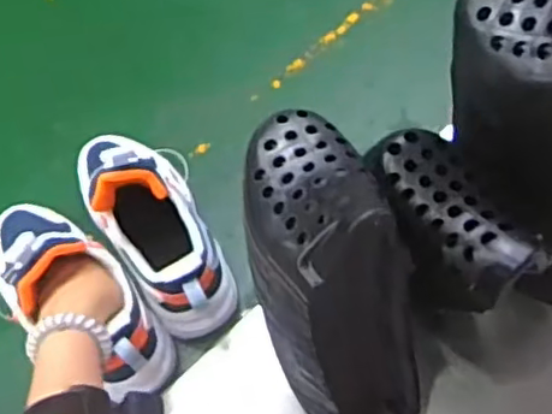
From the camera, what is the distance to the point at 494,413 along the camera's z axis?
1.796 feet

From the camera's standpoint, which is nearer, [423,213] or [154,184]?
[423,213]

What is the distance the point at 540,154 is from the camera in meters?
0.470

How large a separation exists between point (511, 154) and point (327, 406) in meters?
0.206

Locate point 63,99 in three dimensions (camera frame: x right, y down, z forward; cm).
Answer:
(-23.1, -11.6, 80.0)

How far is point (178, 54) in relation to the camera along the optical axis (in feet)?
2.716

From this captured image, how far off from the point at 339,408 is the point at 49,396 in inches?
7.51

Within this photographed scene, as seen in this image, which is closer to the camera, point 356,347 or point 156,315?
point 356,347

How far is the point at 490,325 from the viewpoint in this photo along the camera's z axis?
0.622 meters

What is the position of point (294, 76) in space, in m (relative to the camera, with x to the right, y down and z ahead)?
(0.019, -0.136, 0.773)

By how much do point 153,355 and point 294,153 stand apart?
0.799 feet

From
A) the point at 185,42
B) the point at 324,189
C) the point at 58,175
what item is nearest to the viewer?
the point at 324,189

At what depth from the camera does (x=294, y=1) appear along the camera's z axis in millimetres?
846

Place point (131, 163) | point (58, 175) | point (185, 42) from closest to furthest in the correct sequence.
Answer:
point (131, 163) < point (58, 175) < point (185, 42)

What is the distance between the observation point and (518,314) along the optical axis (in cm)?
59.5

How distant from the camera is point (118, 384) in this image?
22.48 inches

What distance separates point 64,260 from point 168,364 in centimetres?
11.9

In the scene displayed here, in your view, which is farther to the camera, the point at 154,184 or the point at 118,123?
the point at 118,123

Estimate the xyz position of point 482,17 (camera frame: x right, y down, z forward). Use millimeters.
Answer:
(122, -111, 438)

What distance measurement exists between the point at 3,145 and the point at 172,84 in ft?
0.623

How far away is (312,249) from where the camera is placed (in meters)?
0.401

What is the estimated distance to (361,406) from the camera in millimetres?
483

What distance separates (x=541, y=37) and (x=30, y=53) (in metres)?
0.607
